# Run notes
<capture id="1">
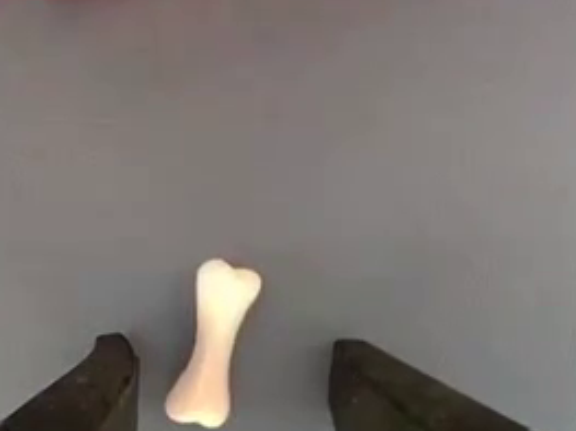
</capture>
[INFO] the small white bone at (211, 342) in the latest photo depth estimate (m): 0.100
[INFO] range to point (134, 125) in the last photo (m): 0.101
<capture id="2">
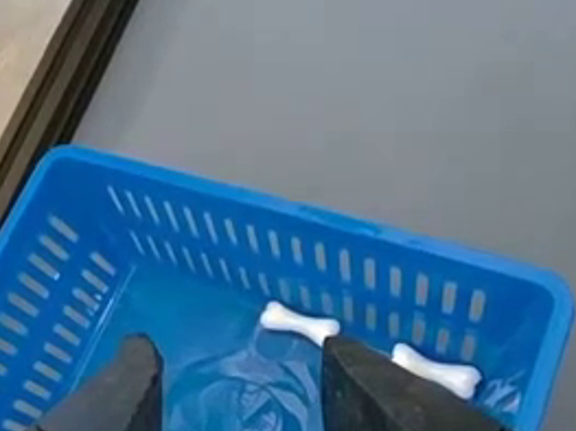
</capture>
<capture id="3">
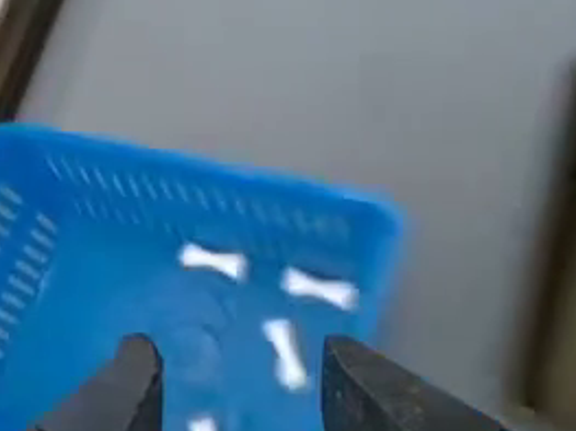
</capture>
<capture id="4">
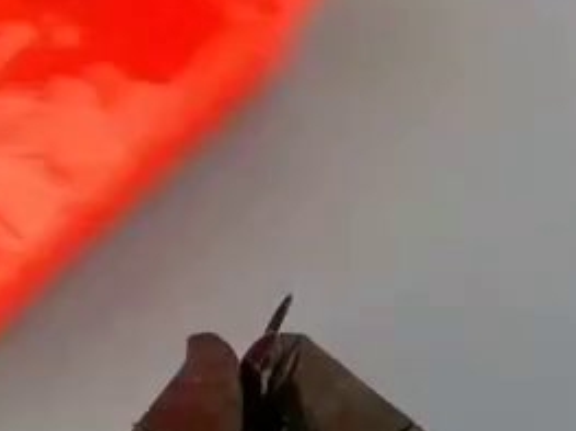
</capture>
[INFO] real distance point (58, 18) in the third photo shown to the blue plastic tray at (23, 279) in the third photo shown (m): 0.146
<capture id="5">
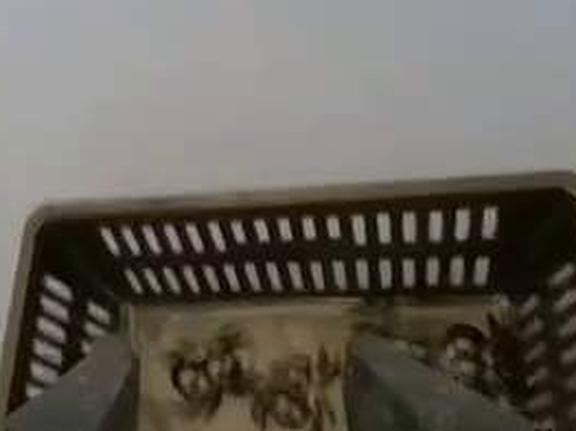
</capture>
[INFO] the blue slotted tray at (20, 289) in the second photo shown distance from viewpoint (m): 0.208
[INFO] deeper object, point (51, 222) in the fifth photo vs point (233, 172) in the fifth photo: point (233, 172) in the fifth photo
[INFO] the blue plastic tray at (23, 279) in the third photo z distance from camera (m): 0.268
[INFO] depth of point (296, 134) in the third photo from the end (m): 0.295
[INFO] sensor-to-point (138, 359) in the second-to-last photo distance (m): 0.178
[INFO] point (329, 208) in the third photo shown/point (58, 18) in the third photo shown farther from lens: point (58, 18) in the third photo shown
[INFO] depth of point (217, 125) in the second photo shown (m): 0.279
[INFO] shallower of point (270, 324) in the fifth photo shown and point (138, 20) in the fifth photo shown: point (270, 324) in the fifth photo shown
